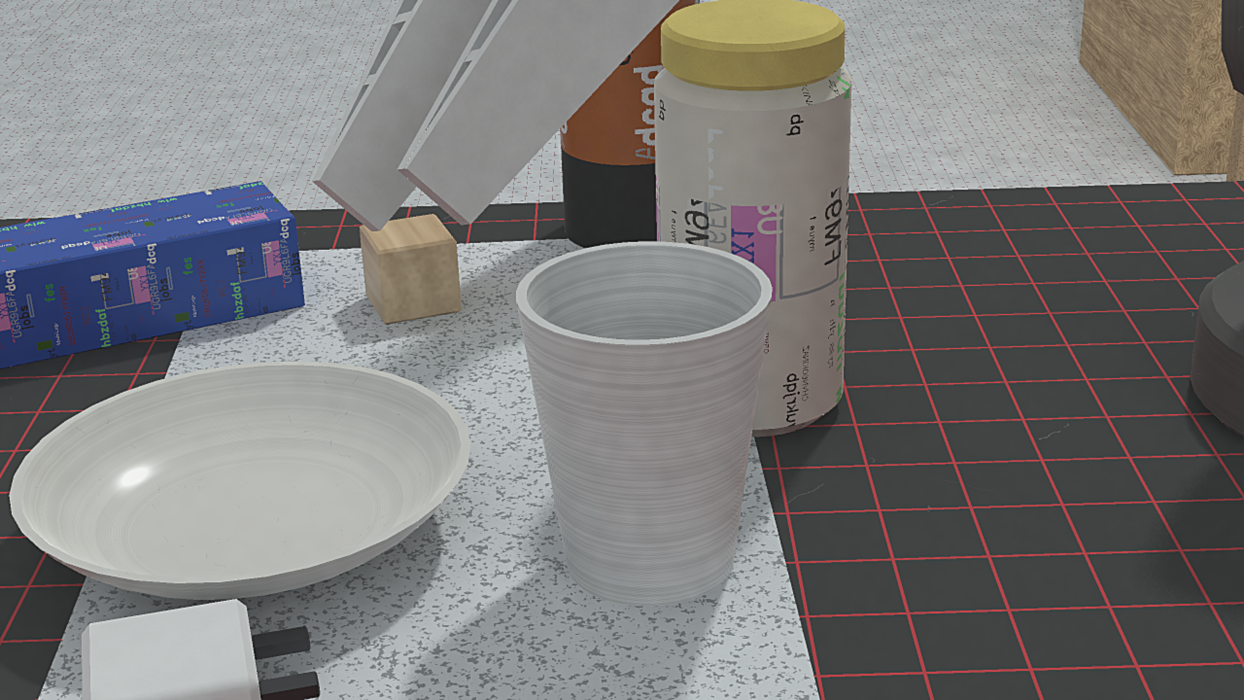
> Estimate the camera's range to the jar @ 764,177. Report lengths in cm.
About 57.2 cm
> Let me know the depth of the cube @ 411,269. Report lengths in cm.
About 70.3 cm
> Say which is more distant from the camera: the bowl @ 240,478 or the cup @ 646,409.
The bowl
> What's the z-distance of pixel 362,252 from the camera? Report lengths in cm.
About 72.4 cm
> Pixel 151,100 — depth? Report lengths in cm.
About 395.6 cm
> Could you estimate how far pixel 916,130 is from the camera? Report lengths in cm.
About 363.5 cm
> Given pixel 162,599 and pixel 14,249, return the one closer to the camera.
Pixel 162,599
